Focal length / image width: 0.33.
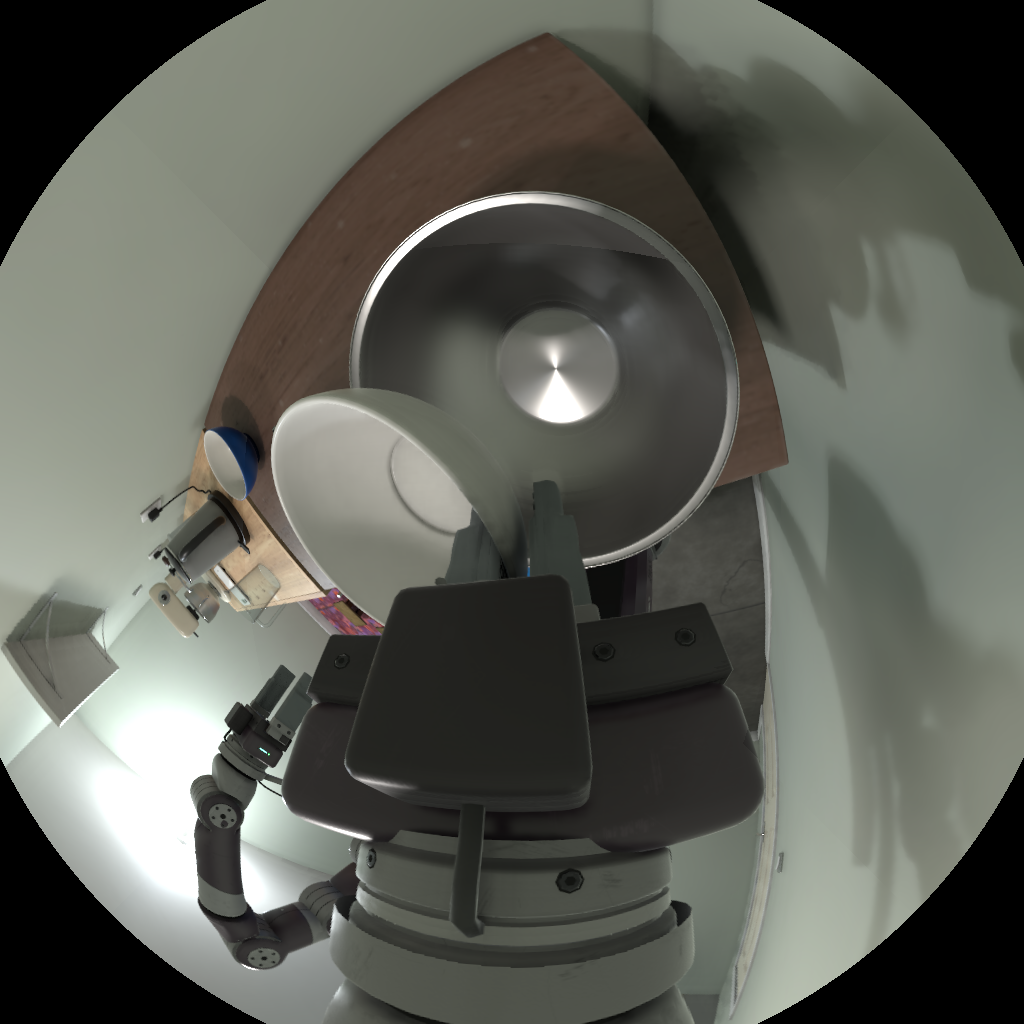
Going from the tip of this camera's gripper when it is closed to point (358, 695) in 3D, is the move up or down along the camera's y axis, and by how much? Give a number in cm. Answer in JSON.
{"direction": "down", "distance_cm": 4.1}

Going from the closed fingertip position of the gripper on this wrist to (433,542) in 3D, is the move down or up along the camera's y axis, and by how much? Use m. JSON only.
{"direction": "down", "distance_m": 0.020}

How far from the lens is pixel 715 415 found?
17.6cm

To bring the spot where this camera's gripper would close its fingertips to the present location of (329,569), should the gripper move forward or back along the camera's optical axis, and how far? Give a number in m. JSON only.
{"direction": "forward", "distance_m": 0.037}

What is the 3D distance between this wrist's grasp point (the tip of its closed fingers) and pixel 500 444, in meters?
0.181

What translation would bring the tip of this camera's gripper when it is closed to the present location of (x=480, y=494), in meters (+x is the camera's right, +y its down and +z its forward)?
(-0.014, -0.005, -0.051)

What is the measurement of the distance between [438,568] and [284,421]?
0.128m

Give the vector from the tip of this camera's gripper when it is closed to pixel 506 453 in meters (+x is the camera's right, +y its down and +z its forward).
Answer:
(-0.009, -0.055, 0.168)

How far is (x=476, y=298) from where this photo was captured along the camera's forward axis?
0.244 metres

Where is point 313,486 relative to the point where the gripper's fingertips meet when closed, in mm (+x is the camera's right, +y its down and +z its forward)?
(-122, -14, 23)

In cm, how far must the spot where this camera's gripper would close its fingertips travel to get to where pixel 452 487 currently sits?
5.1

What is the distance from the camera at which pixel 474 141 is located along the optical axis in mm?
175

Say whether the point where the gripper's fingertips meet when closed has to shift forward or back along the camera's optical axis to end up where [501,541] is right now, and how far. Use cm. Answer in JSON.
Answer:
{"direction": "back", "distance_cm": 4.8}

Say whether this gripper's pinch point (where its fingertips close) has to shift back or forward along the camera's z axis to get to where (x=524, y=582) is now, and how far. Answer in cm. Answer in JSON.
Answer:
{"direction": "back", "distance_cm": 10.3}

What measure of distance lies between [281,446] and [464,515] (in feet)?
0.361

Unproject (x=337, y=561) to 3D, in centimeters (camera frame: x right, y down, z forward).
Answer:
(-11.3, 3.2, 20.0)

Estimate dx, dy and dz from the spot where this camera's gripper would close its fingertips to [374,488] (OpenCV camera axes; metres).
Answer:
(-0.091, -0.014, 0.046)

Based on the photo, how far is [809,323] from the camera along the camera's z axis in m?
0.261

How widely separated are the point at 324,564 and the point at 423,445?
0.142 meters

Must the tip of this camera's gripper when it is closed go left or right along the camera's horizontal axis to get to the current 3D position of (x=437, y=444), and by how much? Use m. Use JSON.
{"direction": "left", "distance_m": 0.027}
